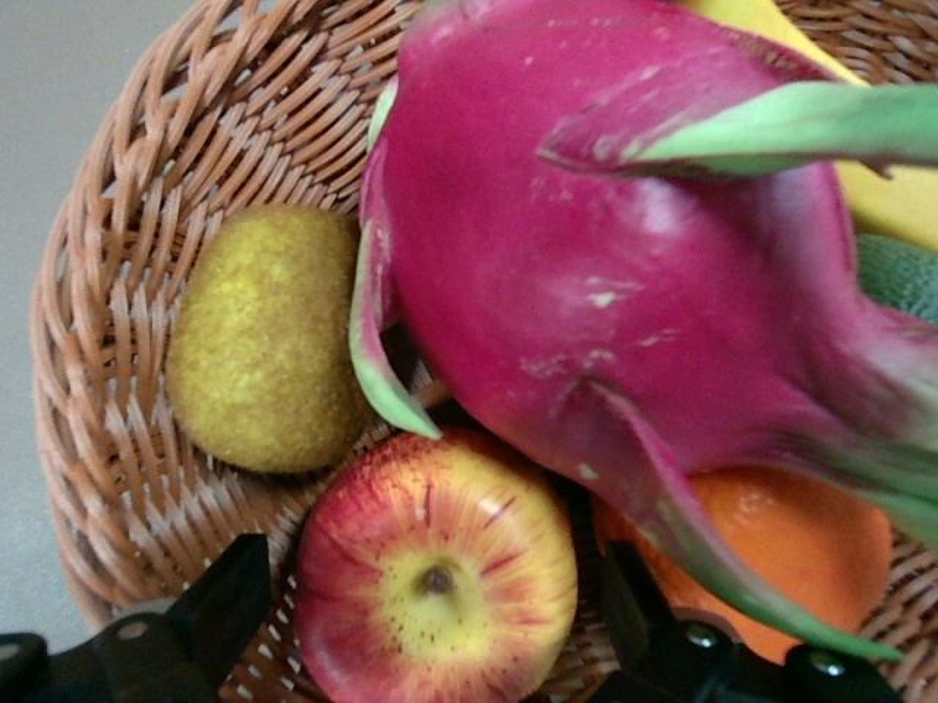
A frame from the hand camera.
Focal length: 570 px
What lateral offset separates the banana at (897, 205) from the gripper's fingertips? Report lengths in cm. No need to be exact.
13 cm right
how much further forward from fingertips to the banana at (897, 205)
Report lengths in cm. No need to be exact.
1 cm
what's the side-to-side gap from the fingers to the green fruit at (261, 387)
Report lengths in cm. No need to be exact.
4 cm left
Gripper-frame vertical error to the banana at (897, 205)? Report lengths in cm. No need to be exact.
11 cm up
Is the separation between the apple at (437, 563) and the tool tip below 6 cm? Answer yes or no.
yes
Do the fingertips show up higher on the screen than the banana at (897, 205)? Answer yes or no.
no
